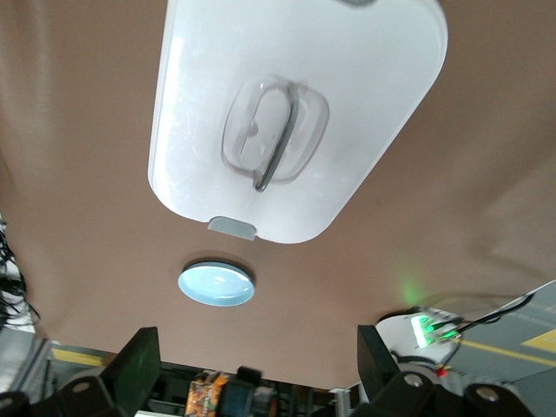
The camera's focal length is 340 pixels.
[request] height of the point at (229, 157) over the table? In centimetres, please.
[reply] 15.1
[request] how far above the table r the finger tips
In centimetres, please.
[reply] 37.9
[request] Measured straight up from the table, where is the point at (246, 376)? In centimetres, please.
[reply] 34.8
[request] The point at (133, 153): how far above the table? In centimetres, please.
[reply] 0.0
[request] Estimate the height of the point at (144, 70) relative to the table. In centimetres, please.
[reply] 0.0
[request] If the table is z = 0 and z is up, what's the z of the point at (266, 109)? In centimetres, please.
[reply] 15.2
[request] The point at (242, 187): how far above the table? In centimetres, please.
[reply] 15.3
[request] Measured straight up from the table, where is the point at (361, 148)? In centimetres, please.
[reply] 15.3
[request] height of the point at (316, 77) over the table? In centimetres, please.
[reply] 15.3
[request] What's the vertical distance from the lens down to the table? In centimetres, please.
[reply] 45.0
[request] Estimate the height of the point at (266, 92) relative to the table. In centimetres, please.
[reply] 15.1
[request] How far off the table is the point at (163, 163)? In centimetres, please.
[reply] 15.5
